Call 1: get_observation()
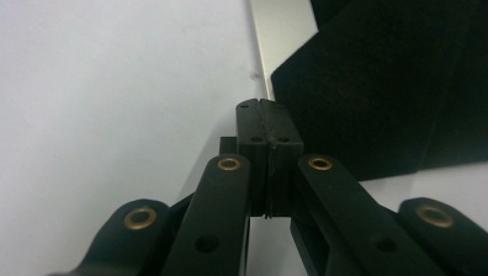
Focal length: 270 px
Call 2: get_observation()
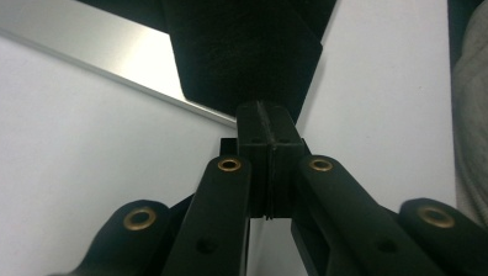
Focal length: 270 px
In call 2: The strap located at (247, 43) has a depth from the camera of 12.3cm.
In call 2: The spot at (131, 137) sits 11.0cm from the camera.
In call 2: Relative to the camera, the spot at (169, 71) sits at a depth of 12.2cm.
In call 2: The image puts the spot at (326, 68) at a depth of 12.7cm.
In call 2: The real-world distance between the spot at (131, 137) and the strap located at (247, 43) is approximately 6.6cm.
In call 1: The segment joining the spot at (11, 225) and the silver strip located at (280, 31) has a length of 13.7cm.
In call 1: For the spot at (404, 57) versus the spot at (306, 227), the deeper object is the spot at (404, 57).
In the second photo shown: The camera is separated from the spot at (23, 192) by 10.0cm.
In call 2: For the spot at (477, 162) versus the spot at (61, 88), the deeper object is the spot at (477, 162).
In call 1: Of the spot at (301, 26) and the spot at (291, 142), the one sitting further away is the spot at (301, 26).
